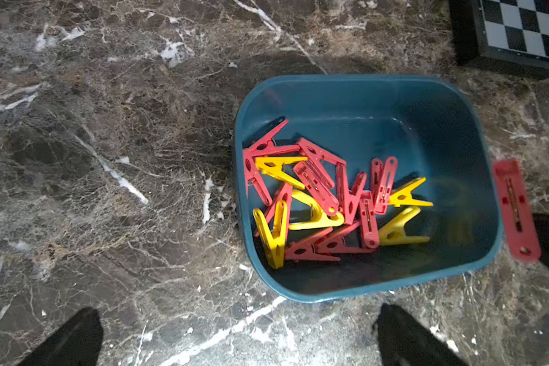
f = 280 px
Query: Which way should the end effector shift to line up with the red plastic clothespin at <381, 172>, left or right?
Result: right
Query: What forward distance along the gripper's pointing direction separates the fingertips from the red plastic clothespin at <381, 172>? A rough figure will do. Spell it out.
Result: twenty centimetres
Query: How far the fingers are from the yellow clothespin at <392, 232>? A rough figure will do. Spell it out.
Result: twenty-five centimetres
